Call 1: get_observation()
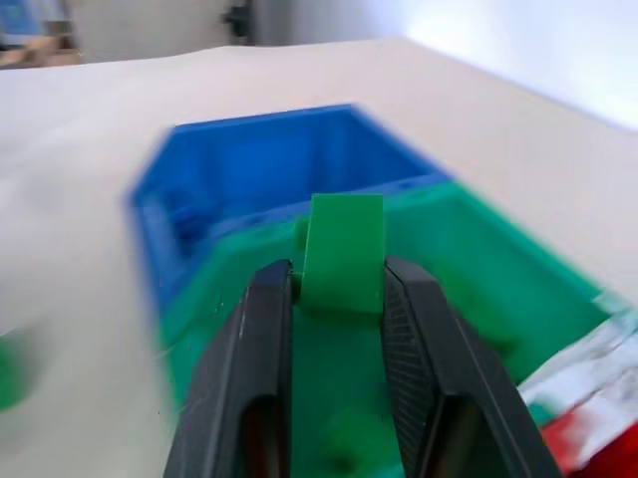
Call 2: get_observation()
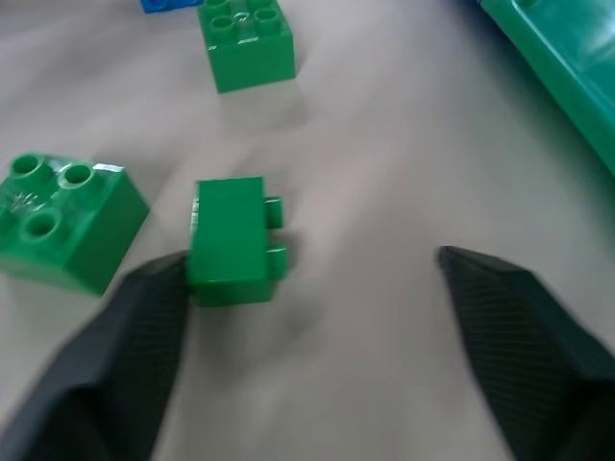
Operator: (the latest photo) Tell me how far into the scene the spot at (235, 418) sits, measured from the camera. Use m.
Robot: 0.088 metres.
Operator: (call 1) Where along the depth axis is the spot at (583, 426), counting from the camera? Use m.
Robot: 0.123 metres.
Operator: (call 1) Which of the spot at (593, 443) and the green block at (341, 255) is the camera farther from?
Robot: The spot at (593, 443).
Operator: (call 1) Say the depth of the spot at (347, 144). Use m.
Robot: 0.309 metres.
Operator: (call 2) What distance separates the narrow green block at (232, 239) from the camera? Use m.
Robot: 0.096 metres.
